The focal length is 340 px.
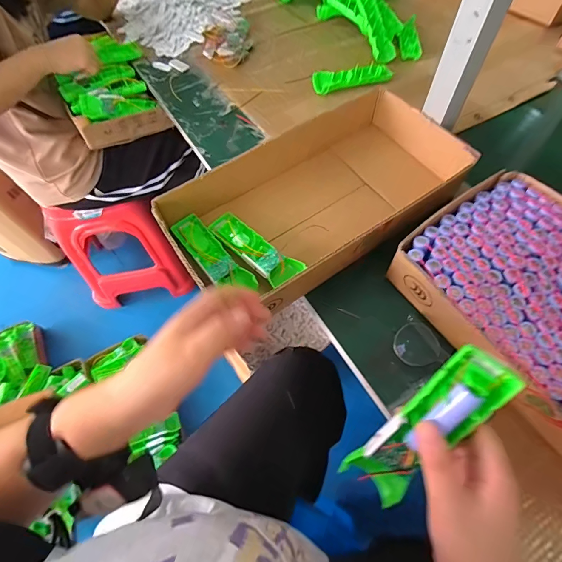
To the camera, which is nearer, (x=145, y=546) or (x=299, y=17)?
(x=145, y=546)

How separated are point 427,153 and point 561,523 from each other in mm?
480

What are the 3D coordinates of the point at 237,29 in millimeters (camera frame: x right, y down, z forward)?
(-102, -594, 802)

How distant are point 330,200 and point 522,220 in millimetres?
258

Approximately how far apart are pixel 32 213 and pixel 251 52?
3.094 feet

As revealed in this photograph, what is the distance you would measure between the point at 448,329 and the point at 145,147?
0.81 metres

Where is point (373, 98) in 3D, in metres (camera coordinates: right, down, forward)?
(0.153, -0.302, 0.564)

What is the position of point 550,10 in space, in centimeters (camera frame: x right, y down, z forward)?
(61.8, -61.9, 78.0)

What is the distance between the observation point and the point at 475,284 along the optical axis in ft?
1.26

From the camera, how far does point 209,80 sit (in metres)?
0.74

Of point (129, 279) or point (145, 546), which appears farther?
point (129, 279)

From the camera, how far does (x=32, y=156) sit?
75.1cm

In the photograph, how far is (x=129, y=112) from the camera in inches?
29.70

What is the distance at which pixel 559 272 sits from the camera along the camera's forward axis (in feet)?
1.29

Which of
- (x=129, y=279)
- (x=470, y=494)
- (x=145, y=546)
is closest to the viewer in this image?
(x=145, y=546)

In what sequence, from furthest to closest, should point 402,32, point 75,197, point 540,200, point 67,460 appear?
point 75,197 → point 402,32 → point 540,200 → point 67,460

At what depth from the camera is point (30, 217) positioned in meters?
1.19

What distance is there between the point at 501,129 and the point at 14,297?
78.34 inches

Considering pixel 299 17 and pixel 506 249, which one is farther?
pixel 299 17

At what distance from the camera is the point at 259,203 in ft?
1.78

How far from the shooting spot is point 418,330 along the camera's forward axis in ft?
1.40

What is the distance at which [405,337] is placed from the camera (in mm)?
456

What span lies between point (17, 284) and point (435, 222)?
180.2cm
